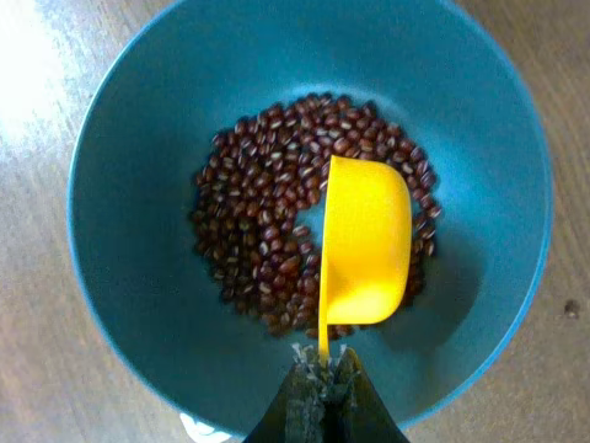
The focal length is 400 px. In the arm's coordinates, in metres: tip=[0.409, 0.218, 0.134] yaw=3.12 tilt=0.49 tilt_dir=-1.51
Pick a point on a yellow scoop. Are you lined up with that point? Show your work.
Yellow scoop: at (352, 238)
Where the gripper would land: (344, 294)
Error right in the picture ~ 0.004 m
Error up in the picture ~ 0.031 m
Picture right, in the arm's axes = (cos(yaw), sin(yaw)) = (cos(3.12), sin(3.12)) = (-1.000, 0.022)
Picture up, in the arm's axes = (-sin(yaw), cos(yaw)) = (-0.022, -1.000)
Move = error right * picture right + error up * picture up = 0.004 * (-1.000, 0.022) + 0.031 * (-0.022, -1.000) = (-0.005, -0.031) m
Goal = tip + move = (0.409, 0.218) + (-0.005, -0.031) = (0.404, 0.187) m
Length of the move = sqrt((-0.005)**2 + (-0.031)**2) = 0.031 m
Lined up (within 0.02 m)? 0.031 >= 0.02, so no
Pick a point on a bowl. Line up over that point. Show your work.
Bowl: at (226, 57)
Where the gripper would land: (344, 294)
Error right in the picture ~ -0.051 m
Error up in the picture ~ 0.111 m
Picture right, in the arm's axes = (cos(yaw), sin(yaw)) = (cos(3.12), sin(3.12)) = (-1.000, 0.022)
Picture up, in the arm's axes = (-sin(yaw), cos(yaw)) = (-0.022, -1.000)
Move = error right * picture right + error up * picture up = -0.051 * (-1.000, 0.022) + 0.111 * (-0.022, -1.000) = (0.049, -0.112) m
Goal = tip + move = (0.409, 0.218) + (0.049, -0.112) = (0.458, 0.106) m
Length of the move = sqrt(0.049**2 + (-0.112)**2) = 0.122 m
Lined up to begin with (within 0.02 m)? 0.122 >= 0.02, so no
